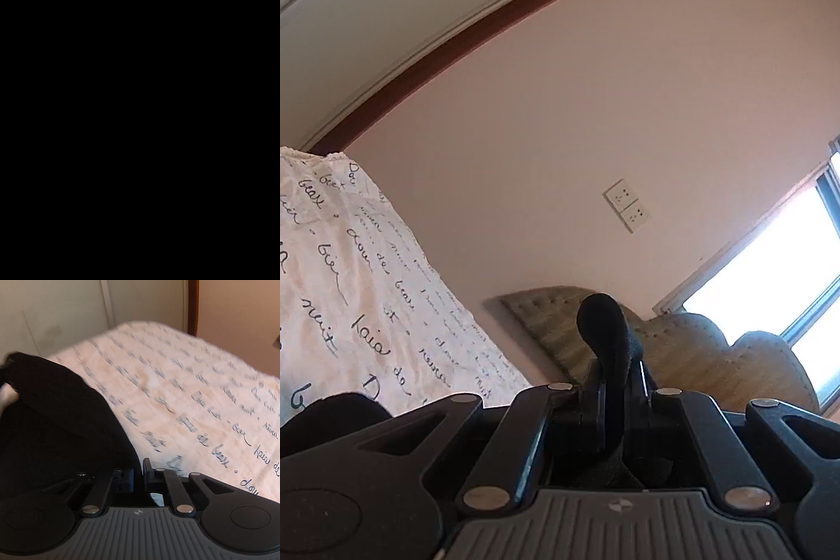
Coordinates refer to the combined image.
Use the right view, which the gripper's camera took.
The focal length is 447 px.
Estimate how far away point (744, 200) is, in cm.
173.0
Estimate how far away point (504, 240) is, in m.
1.466
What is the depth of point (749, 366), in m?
1.771
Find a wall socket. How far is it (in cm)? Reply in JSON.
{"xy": [624, 199], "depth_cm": 157.6}
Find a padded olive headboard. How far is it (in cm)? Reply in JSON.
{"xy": [684, 348], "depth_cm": 166.1}
